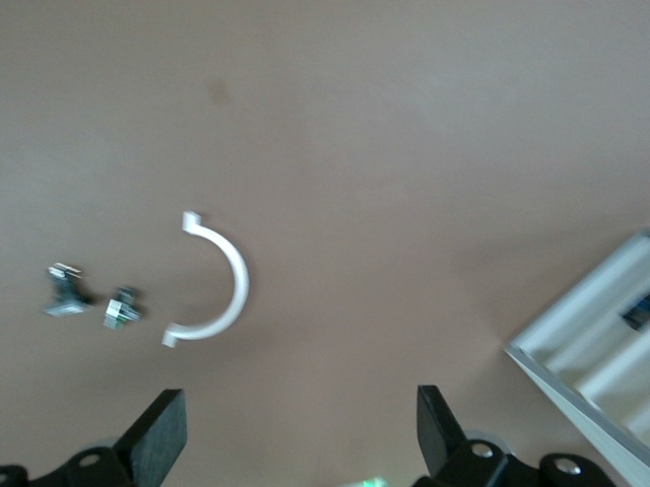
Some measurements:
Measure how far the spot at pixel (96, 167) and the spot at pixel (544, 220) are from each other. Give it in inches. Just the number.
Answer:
25.3
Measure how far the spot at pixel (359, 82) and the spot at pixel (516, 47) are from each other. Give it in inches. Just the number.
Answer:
8.7
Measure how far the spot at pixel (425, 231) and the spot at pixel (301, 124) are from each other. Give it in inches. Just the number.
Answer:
9.2
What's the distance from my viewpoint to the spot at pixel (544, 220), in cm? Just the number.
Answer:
58.0
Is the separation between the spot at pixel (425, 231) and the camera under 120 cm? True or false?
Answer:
True.
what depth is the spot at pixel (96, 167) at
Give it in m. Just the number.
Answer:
0.532
